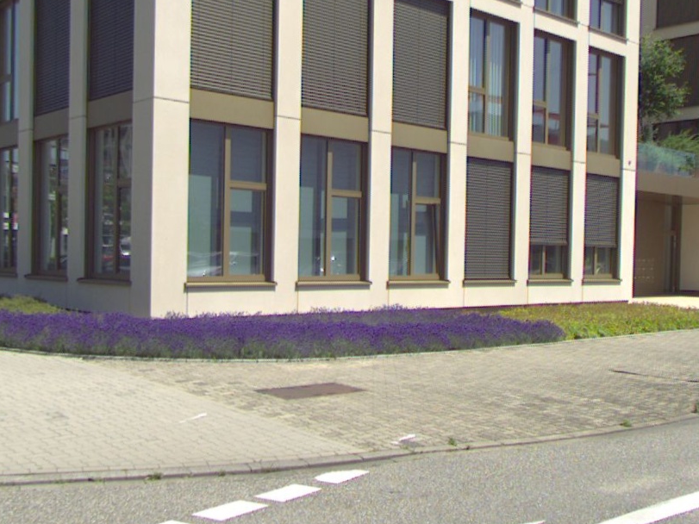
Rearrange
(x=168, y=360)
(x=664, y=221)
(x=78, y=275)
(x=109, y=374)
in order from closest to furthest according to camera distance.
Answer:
1. (x=109, y=374)
2. (x=168, y=360)
3. (x=78, y=275)
4. (x=664, y=221)

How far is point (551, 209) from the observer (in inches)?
944

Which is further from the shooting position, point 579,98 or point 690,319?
point 579,98

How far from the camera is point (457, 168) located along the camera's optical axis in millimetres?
20928

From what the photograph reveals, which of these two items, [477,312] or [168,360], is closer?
[168,360]

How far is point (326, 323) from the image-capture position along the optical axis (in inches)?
545

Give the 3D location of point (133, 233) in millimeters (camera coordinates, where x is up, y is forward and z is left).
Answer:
(515, 15632, 4030)

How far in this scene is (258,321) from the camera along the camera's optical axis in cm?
1405

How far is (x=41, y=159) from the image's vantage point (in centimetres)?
1930

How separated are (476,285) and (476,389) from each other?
10.9 meters

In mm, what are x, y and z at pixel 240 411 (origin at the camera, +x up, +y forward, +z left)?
(-1471, 8686, 1121)

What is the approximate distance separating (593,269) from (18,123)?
54.9 feet

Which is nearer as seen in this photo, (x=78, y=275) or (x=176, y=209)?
(x=176, y=209)

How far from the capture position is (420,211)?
20881 millimetres

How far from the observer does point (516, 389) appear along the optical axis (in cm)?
1105

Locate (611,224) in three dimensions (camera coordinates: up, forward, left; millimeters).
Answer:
(1067, 26214, -7770)

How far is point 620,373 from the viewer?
500 inches

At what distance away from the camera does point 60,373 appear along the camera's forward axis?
10381 mm

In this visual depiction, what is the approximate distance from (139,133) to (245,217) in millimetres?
2851

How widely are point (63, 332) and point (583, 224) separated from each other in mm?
16916

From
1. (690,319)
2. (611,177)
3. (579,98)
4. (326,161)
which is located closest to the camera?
(326,161)

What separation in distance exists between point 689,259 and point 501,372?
28.4m

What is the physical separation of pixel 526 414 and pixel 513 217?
45.1ft
